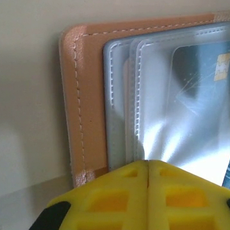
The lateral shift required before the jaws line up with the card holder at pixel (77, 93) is 2.2 centimetres to the left.
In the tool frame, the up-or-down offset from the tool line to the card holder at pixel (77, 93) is 3.5 centimetres up.
